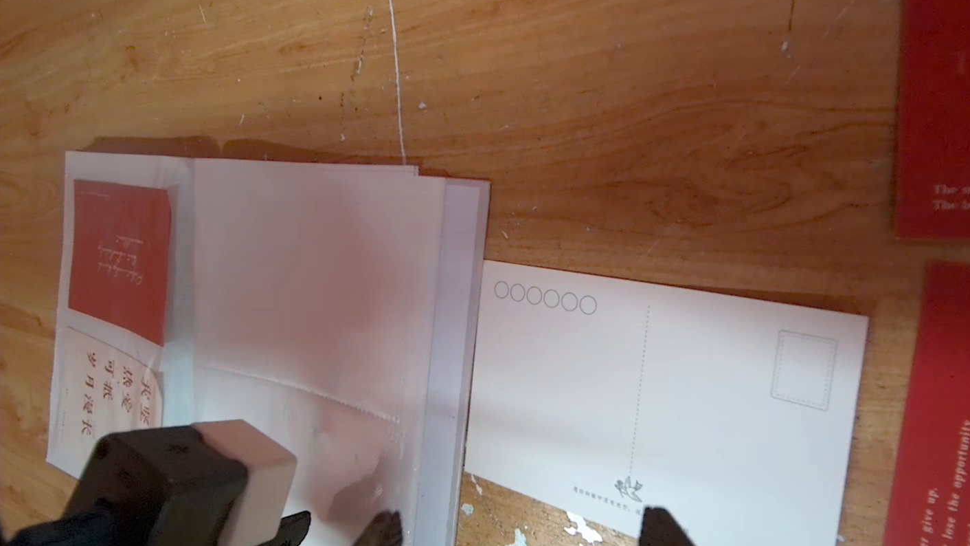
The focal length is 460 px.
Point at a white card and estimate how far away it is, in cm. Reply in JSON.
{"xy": [654, 396], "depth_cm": 17.5}
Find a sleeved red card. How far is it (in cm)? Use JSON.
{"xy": [122, 216], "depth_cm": 32.2}
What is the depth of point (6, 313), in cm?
47.0
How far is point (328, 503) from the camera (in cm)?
25.5
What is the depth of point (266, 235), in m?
0.268
